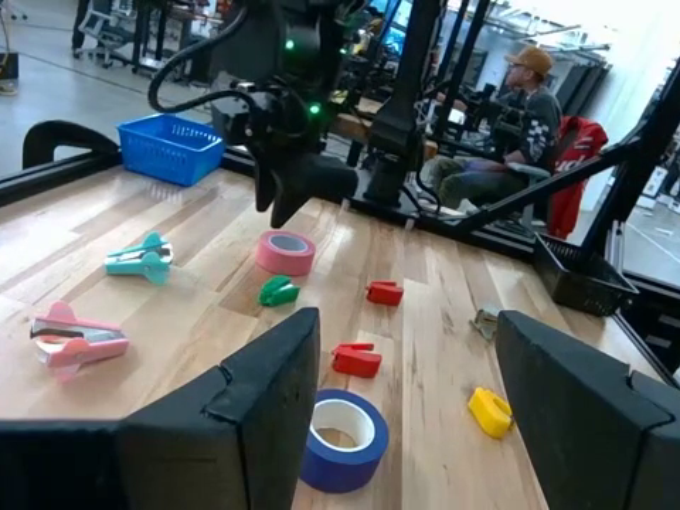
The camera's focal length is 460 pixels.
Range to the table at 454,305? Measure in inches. Roughly 22.2 in.
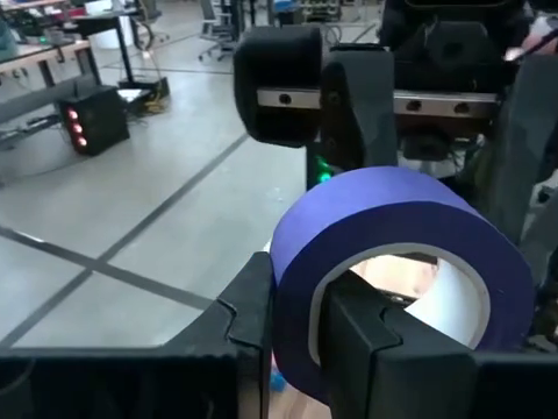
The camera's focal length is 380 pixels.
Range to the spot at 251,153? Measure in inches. Roughly 129.3 in.
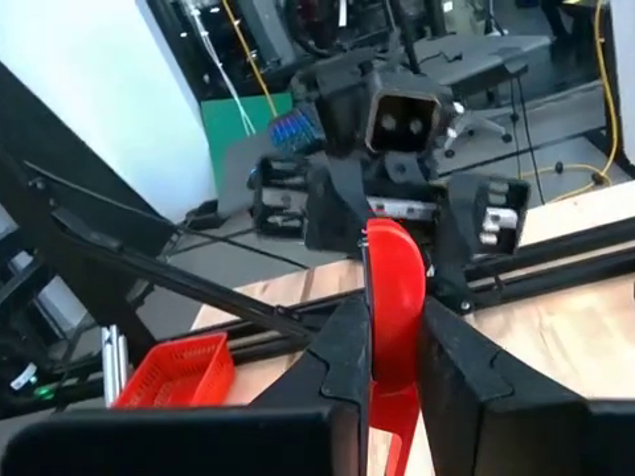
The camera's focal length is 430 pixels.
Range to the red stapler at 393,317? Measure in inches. Roughly 3.8 in.
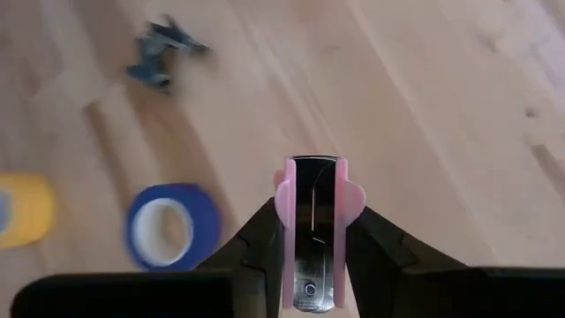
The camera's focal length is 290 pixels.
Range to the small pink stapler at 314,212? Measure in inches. Roughly 3.5 in.
